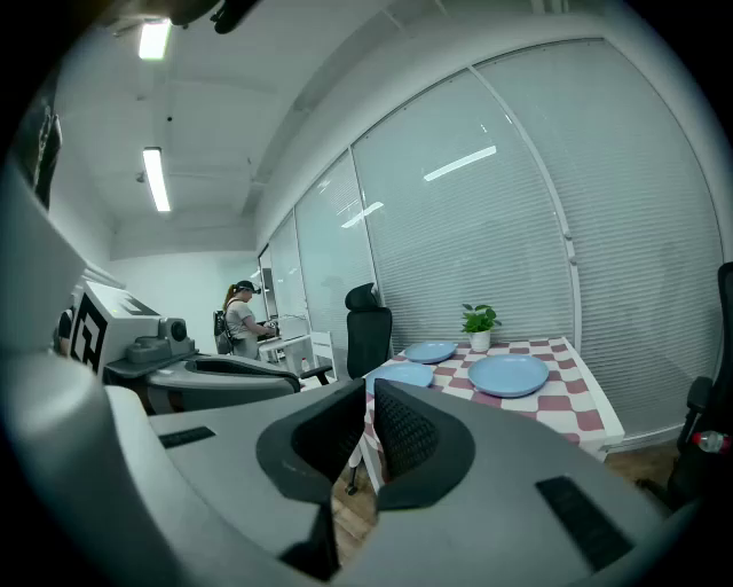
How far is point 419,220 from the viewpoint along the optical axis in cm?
95.9

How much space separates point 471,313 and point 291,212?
7.499 ft

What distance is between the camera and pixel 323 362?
5.096 ft

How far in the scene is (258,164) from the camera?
217.8 cm

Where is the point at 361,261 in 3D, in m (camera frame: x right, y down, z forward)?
(-0.045, -0.235, 1.290)

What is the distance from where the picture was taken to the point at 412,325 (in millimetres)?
1075

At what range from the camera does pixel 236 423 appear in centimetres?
4.2

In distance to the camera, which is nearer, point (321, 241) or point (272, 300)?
point (321, 241)

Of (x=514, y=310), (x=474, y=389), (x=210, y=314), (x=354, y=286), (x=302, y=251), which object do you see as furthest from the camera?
(x=210, y=314)

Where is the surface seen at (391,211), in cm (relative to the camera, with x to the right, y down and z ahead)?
(15.9, -54.3, 108.1)

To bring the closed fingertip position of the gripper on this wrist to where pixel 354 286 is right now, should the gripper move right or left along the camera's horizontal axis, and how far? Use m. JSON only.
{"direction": "left", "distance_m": 0.095}

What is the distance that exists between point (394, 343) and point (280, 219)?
7.656ft

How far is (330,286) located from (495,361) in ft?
4.523

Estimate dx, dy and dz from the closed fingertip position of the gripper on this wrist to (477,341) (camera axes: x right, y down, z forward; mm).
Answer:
(486, 157, 559)

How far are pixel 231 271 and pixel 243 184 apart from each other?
69.24 inches

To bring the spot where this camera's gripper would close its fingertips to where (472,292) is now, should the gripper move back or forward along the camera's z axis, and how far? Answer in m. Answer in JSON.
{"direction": "forward", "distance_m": 0.704}

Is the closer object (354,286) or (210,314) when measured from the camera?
(354,286)

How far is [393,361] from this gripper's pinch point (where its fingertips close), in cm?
76.5

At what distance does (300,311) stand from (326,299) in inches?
24.83

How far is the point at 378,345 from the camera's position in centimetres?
101.2

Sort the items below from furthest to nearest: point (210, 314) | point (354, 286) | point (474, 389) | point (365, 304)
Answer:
1. point (210, 314)
2. point (354, 286)
3. point (365, 304)
4. point (474, 389)

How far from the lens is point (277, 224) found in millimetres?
2341

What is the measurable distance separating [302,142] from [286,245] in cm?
141.3

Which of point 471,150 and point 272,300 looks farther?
point 272,300

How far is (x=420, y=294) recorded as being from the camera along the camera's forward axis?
101.4 centimetres

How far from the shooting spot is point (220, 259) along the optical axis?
2.937 meters

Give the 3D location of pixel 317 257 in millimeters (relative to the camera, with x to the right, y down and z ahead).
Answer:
(-501, -361, 1691)
